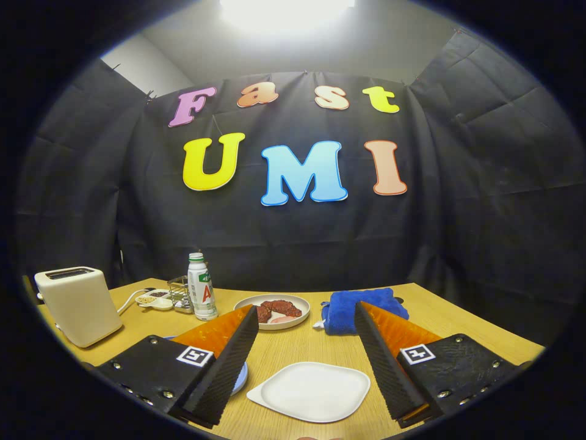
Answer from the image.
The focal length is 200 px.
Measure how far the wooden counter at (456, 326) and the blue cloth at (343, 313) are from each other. 0.274 m
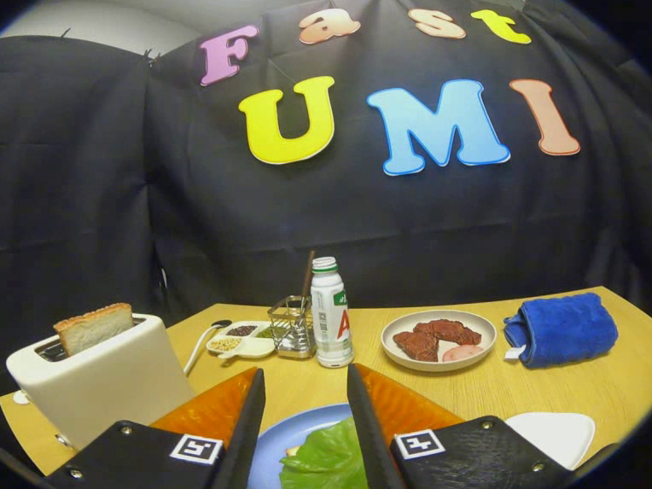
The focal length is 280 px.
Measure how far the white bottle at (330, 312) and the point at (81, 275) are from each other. 0.826 m
